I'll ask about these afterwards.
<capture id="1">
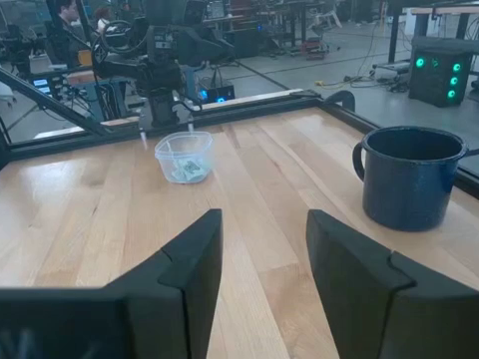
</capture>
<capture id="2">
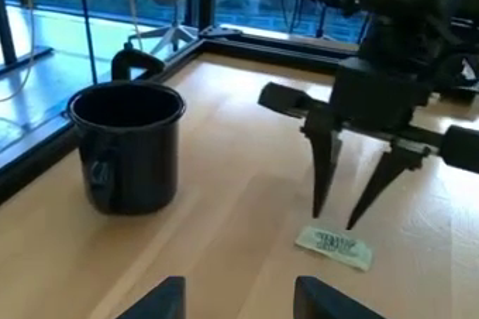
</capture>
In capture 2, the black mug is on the left.
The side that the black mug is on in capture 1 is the right.
